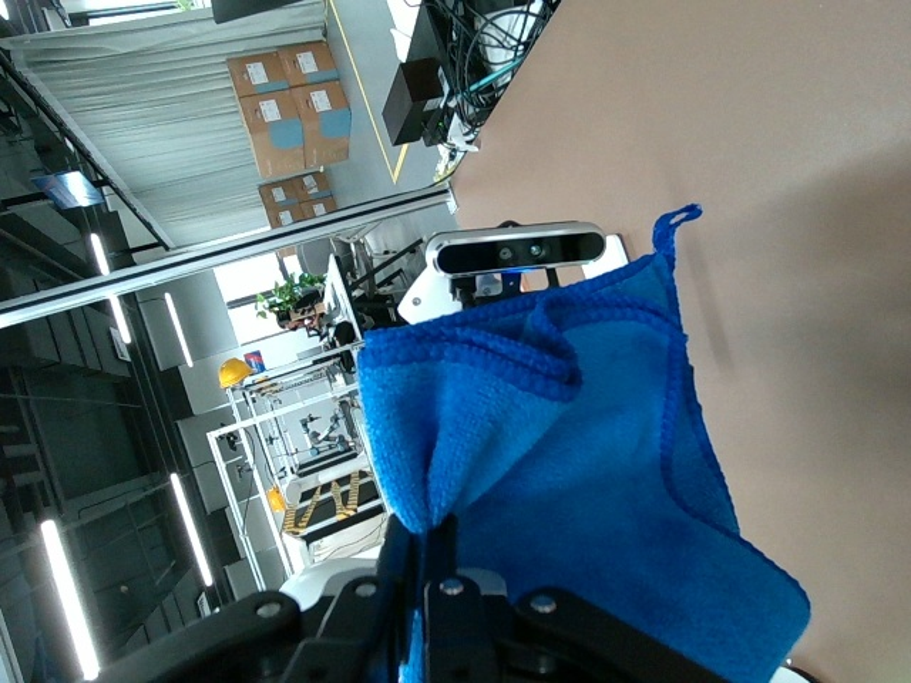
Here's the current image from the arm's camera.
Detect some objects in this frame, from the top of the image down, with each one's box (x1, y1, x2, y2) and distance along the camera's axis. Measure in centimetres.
- black cable bundle: [426, 0, 559, 138]; 95.1 cm
- black box: [383, 58, 443, 145]; 106.7 cm

